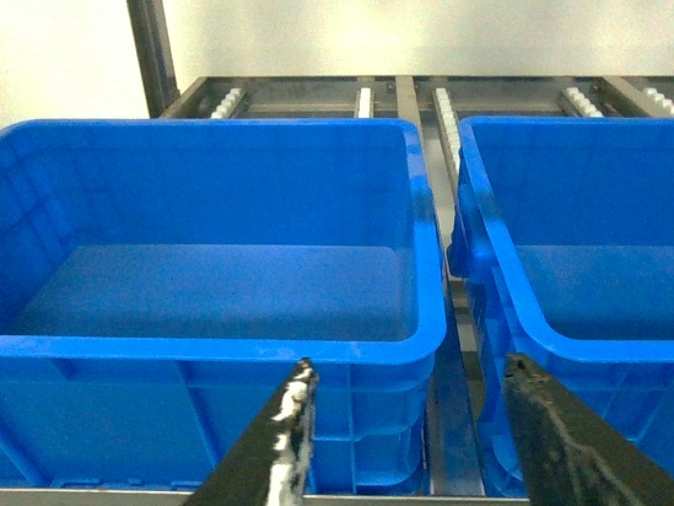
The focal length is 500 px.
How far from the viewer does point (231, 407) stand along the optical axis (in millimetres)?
286

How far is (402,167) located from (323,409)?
30.9 centimetres

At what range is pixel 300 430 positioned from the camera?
81 mm

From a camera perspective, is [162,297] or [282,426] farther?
[162,297]

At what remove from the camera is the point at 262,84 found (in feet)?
3.723

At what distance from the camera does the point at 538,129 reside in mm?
493

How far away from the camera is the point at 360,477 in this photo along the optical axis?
33.0 cm

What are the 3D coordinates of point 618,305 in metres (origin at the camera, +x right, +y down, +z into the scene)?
(0.297, 0.055, 0.502)

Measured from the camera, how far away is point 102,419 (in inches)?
11.97

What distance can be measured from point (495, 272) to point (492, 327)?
4.9 cm

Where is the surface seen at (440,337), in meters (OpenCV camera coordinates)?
(0.055, 0.045, 0.259)

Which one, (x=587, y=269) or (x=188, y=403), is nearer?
(x=188, y=403)

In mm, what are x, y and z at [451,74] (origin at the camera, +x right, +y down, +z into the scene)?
(258, -405, 1106)

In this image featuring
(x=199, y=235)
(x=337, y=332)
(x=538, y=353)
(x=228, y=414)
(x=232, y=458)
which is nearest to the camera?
(x=232, y=458)

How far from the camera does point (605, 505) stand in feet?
0.214

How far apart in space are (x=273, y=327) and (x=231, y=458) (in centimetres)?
43.5

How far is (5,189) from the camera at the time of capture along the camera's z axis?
1.702 ft

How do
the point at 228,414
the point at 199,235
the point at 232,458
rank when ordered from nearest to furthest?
the point at 232,458
the point at 228,414
the point at 199,235

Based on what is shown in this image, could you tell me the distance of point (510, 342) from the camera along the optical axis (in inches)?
11.66

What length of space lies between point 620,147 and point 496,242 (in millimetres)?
279

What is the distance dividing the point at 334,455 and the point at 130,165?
1.301 ft

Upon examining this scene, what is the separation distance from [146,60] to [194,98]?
0.399 ft

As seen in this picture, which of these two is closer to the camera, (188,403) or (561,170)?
(188,403)
